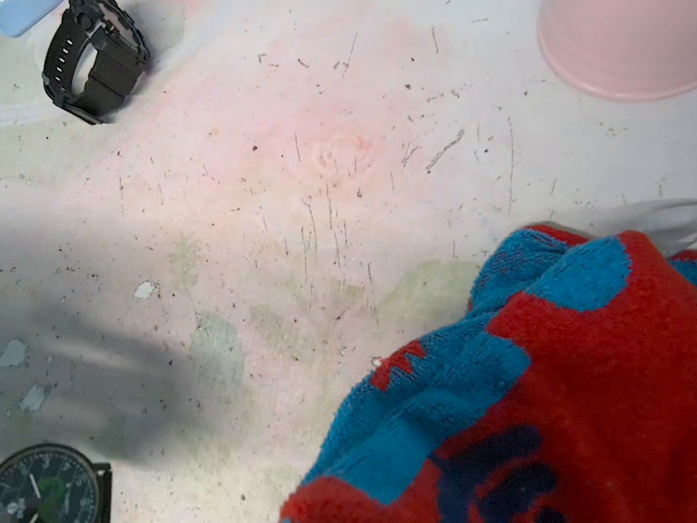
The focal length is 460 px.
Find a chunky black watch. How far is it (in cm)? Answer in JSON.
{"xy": [95, 24], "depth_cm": 29.3}
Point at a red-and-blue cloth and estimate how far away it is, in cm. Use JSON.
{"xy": [633, 428], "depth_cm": 15.5}
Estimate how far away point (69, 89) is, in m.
0.348
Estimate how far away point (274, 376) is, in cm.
24.5
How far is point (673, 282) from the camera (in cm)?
16.0
